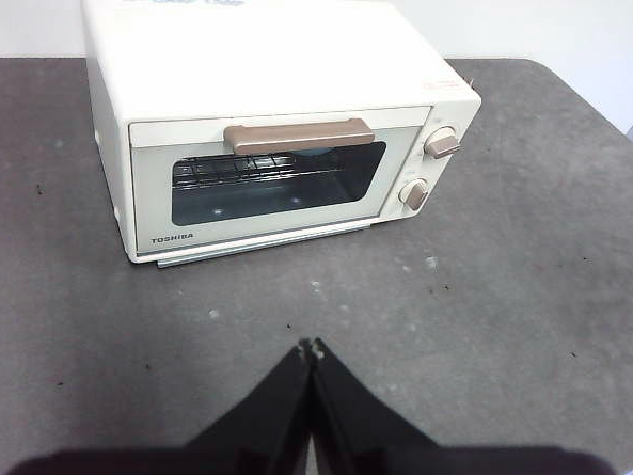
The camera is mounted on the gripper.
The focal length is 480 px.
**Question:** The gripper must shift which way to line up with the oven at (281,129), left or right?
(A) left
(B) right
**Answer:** A

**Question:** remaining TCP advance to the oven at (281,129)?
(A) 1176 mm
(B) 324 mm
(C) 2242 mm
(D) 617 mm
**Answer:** B

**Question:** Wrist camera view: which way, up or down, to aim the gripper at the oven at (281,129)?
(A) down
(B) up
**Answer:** B

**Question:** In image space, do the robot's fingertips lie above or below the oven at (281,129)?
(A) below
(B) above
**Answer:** A

